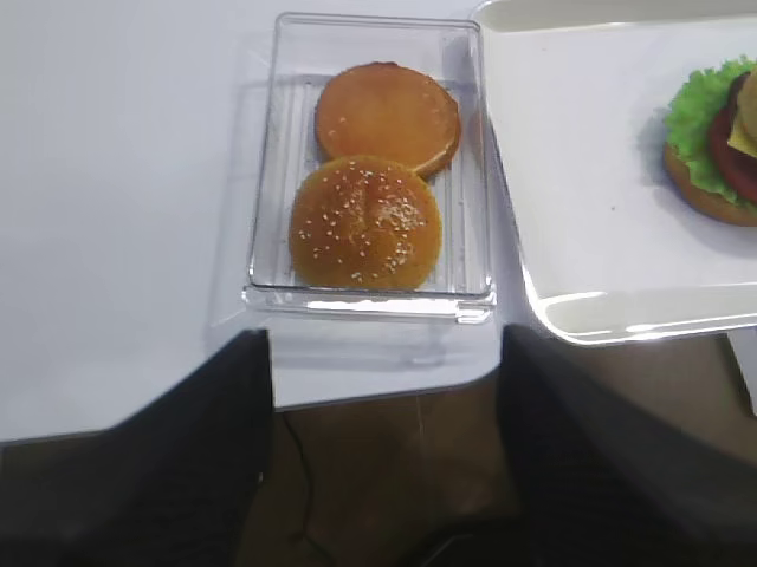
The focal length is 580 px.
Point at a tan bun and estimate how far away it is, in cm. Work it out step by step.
Location: (367, 219)
Opposite edges: (291, 222), (440, 222)
Apparent span = 440 − 291 = 149 px
Actual span ≈ 8.7 cm
Distance = focal length × actual span ÷ apparent span = 580 × 8.7 ÷ 149 = 33.9 cm
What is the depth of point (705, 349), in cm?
109.5
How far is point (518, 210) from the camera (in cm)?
37.7
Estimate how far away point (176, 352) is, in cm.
34.1
